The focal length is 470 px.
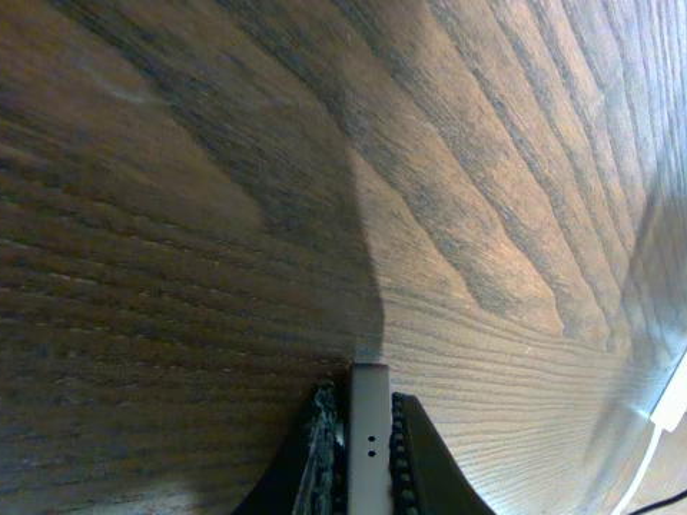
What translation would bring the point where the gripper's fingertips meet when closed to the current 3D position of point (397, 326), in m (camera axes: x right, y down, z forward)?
(0.008, -0.018, 0.011)

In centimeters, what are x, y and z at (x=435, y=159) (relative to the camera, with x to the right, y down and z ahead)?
(1.9, -2.0, 9.2)

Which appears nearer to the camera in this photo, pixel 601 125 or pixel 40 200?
pixel 40 200

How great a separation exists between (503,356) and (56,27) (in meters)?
0.148

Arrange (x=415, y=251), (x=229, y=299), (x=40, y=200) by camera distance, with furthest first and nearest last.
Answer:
(x=415, y=251)
(x=229, y=299)
(x=40, y=200)

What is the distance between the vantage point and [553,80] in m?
0.109

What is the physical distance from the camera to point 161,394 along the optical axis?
7.2 cm

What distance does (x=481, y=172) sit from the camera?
105 millimetres

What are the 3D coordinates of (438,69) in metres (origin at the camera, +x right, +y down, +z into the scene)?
(0.017, -0.034, 0.083)

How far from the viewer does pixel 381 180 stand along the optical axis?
0.277 feet

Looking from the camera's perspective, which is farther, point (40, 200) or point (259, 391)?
point (259, 391)

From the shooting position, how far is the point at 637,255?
223 mm

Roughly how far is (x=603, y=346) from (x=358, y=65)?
239mm

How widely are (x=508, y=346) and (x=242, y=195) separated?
11.9 centimetres

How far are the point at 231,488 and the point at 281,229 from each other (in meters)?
0.053

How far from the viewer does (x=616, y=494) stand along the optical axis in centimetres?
57.7

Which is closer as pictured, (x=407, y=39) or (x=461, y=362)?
(x=407, y=39)

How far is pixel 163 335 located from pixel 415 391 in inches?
2.98

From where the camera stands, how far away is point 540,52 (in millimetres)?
101

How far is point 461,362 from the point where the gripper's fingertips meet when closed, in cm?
5.1

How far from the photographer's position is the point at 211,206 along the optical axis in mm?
65

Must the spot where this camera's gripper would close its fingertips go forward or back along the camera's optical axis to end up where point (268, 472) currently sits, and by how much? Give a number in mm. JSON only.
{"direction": "back", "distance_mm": 30}

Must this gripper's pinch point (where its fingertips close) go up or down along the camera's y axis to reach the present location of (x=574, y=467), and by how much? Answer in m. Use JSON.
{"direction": "down", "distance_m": 0.122}

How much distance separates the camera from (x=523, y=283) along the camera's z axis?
0.470 ft

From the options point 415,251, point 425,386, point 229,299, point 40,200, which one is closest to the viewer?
point 40,200

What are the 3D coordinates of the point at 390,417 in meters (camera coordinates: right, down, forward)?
(0.008, 0.028, 0.081)
